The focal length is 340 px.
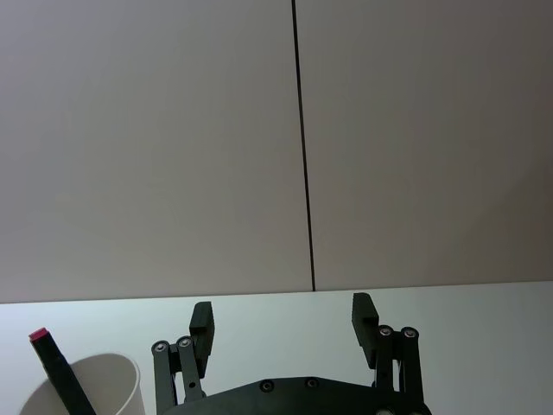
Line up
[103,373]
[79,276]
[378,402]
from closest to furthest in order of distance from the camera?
[378,402] < [103,373] < [79,276]

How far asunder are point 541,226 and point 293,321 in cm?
37.2

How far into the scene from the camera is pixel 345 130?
0.444m

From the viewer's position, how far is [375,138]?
443 mm

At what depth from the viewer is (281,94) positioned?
1.421ft

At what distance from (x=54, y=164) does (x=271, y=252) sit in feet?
1.146

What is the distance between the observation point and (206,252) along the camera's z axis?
53.9 centimetres

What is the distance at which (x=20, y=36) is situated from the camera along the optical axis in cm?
42.9

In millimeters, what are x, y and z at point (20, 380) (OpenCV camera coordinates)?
(-334, 227, 443)

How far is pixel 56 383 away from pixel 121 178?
301 mm

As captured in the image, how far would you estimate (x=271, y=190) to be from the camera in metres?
0.487

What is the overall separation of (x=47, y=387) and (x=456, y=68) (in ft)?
1.732

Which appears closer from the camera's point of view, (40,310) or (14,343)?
(14,343)

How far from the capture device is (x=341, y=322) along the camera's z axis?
480 millimetres

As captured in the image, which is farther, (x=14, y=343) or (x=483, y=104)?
(x=14, y=343)

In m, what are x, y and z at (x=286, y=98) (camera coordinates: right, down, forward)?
(0.015, -0.140, 0.434)

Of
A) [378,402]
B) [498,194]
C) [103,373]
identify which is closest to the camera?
[378,402]

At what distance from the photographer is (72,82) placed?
448 mm

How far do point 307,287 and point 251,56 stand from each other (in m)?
0.351

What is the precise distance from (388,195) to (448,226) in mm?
99

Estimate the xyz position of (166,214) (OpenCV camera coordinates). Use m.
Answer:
(-0.165, 0.011, 0.518)

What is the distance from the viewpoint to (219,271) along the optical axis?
55.2 cm
